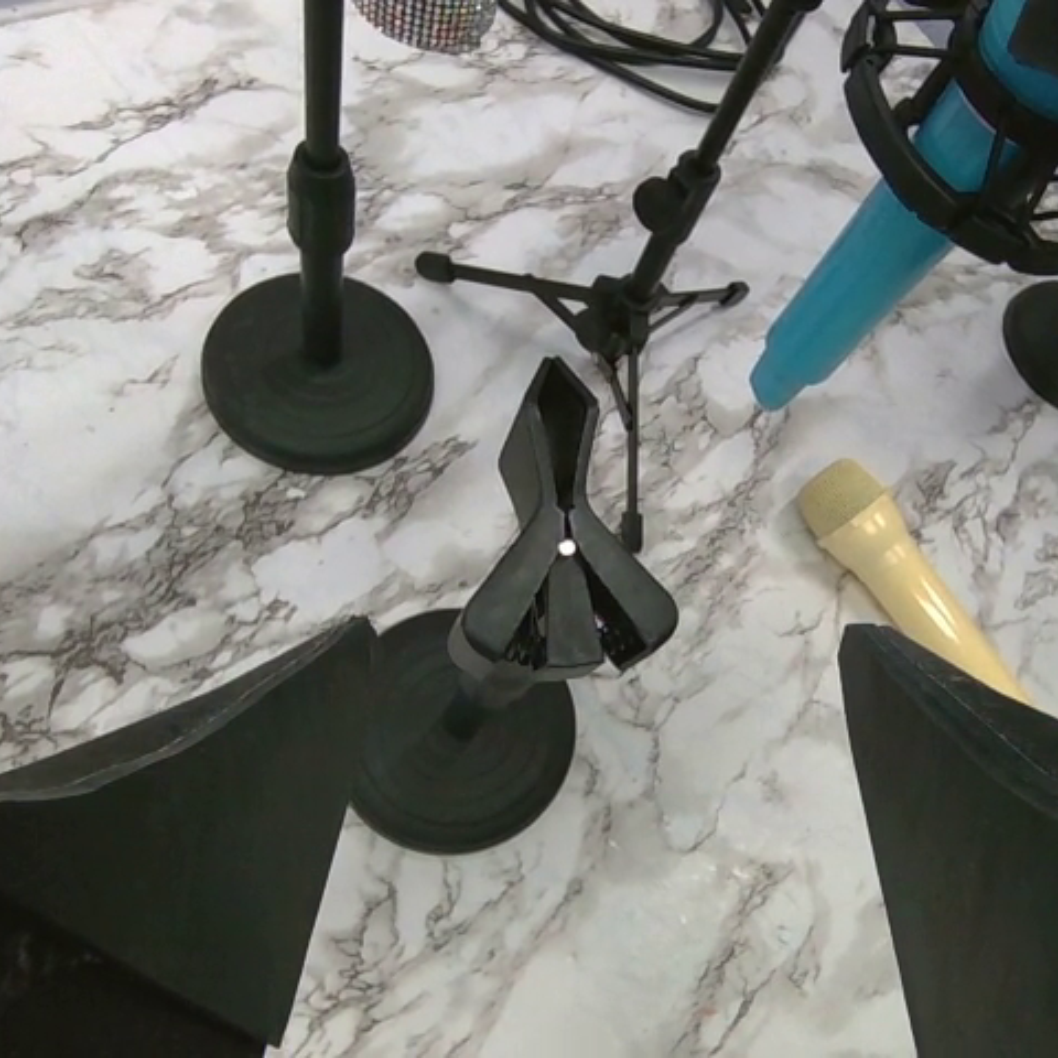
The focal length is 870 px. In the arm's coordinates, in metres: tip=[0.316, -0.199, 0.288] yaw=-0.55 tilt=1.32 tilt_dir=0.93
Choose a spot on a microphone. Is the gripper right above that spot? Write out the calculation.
Microphone: at (854, 519)
Where the gripper would land: (445, 822)
Error right in the picture ~ 0.196 m
Error up in the picture ~ 0.158 m
Picture right, in the arm's axes = (cos(yaw), sin(yaw)) = (cos(-0.55), sin(-0.55)) = (0.853, -0.523)
Picture up, in the arm's axes = (-sin(yaw), cos(yaw)) = (0.523, 0.853)
Move = error right * picture right + error up * picture up = 0.196 * (0.853, -0.523) + 0.158 * (0.523, 0.853) = (0.250, 0.032) m
Target = tip + move = (0.316, -0.199) + (0.250, 0.032) = (0.566, -0.167) m
Distance to move = sqrt(0.250**2 + 0.032**2) = 0.252 m
Lined up (within 0.02 m)? 0.252 >= 0.02, so no
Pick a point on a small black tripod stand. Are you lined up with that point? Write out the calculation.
Small black tripod stand: at (624, 309)
Where the gripper would land: (445, 822)
Error right in the picture ~ 0.059 m
Error up in the picture ~ 0.239 m
Picture right, in the arm's axes = (cos(yaw), sin(yaw)) = (cos(-0.55), sin(-0.55)) = (0.853, -0.523)
Picture up, in the arm's axes = (-sin(yaw), cos(yaw)) = (0.523, 0.853)
Move = error right * picture right + error up * picture up = 0.059 * (0.853, -0.523) + 0.239 * (0.523, 0.853) = (0.175, 0.173) m
Target = tip + move = (0.316, -0.199) + (0.175, 0.173) = (0.491, -0.026) m
Distance to move = sqrt(0.175**2 + 0.173**2) = 0.246 m
Lined up (within 0.02 m)? 0.246 >= 0.02, so no
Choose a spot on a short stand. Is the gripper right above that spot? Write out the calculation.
Short stand: at (316, 369)
Where the gripper would land: (445, 822)
Error right in the picture ~ -0.083 m
Error up in the picture ~ 0.206 m
Picture right, in the arm's axes = (cos(yaw), sin(yaw)) = (cos(-0.55), sin(-0.55)) = (0.853, -0.523)
Picture up, in the arm's axes = (-sin(yaw), cos(yaw)) = (0.523, 0.853)
Move = error right * picture right + error up * picture up = -0.083 * (0.853, -0.523) + 0.206 * (0.523, 0.853) = (0.037, 0.219) m
Target = tip + move = (0.316, -0.199) + (0.037, 0.219) = (0.353, 0.020) m
Distance to move = sqrt(0.037**2 + 0.219**2) = 0.222 m
Lined up (within 0.02 m)? 0.222 >= 0.02, so no
